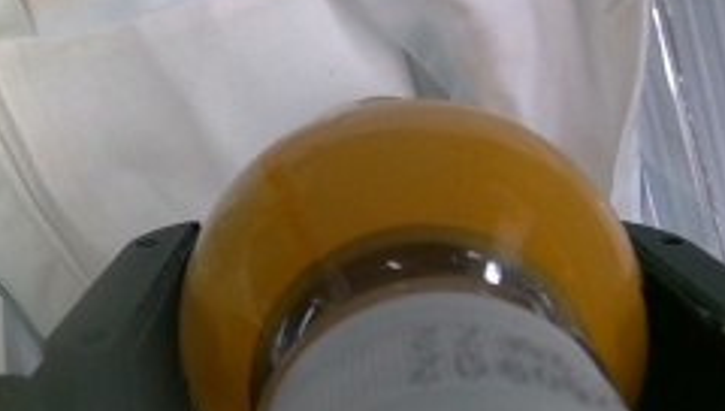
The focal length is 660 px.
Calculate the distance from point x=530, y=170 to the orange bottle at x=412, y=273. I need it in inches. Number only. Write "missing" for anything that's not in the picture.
0.8

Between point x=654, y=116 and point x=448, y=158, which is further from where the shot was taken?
point x=654, y=116

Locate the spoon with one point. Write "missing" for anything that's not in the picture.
missing

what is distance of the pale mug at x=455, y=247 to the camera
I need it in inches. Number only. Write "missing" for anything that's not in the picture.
missing

